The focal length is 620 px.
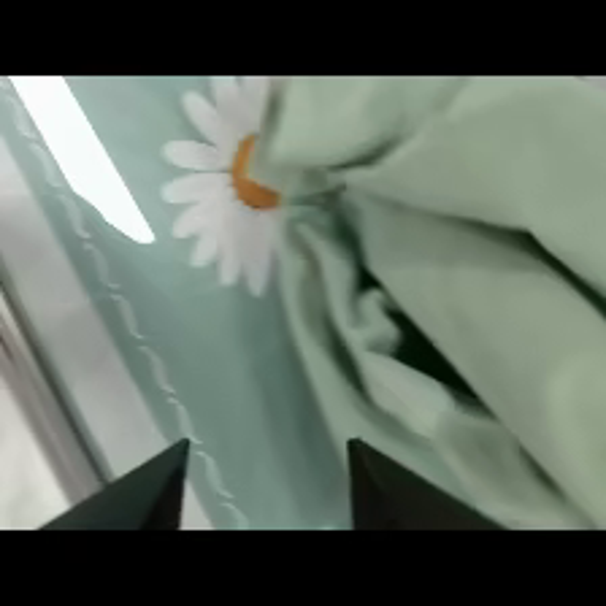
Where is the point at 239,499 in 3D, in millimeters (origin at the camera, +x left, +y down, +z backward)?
(15, 100, -381)

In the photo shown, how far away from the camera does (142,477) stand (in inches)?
6.32

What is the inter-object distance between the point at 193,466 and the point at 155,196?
0.546ft

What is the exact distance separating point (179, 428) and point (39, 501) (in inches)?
4.28

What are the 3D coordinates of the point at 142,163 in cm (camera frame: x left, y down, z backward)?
(7.1, -10.1, -36.1)

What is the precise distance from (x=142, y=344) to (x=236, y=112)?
149 mm

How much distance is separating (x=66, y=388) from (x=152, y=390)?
60 mm

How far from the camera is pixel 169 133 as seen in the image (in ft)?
1.15

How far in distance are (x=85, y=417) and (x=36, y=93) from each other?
0.671 feet

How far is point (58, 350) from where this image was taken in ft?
1.31

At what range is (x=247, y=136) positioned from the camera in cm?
33.4

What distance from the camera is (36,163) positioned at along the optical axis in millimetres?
381

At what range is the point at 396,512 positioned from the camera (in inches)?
5.85

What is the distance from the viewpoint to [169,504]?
0.17 m

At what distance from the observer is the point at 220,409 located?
37.3 centimetres

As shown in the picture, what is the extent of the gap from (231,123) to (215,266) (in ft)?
0.26

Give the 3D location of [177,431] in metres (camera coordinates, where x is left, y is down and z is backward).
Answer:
(0.054, 0.059, -0.387)

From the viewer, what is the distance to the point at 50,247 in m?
0.39
